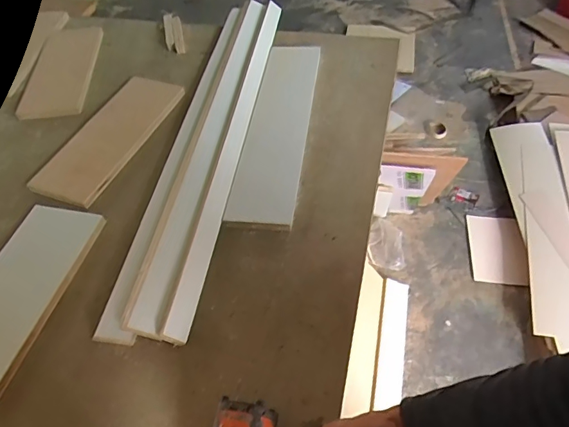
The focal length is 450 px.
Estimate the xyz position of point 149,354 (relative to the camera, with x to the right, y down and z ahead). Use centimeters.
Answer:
(-17.8, 18.5, 59.0)

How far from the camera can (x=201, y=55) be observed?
1055mm

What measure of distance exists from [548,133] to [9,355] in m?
1.87

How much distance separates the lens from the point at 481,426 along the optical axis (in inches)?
15.89

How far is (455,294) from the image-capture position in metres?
1.47

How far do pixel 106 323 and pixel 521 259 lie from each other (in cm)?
137.4

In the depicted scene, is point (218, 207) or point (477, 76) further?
point (477, 76)

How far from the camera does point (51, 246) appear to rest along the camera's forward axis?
0.66 meters

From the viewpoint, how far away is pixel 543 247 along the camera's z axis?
1493 millimetres

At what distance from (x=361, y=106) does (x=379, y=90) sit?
0.184ft

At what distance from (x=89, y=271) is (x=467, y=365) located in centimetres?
114.8

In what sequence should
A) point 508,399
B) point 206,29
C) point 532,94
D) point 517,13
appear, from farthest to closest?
point 517,13 > point 532,94 > point 206,29 > point 508,399

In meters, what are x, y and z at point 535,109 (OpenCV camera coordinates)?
(1.048, -0.434, 1.872)

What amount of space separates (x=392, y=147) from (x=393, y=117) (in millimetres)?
623

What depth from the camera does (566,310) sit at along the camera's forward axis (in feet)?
4.62

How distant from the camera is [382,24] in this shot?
2.58 m

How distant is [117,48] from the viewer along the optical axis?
3.358 ft

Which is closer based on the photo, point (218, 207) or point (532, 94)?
point (218, 207)

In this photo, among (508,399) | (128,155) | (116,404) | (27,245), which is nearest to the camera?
(508,399)

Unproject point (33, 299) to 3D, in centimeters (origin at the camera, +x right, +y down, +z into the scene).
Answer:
(-34.5, 11.9, 61.6)

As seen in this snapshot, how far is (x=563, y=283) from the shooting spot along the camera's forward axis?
1.41 m

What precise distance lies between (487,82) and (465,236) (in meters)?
0.91

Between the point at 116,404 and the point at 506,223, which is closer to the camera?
the point at 116,404
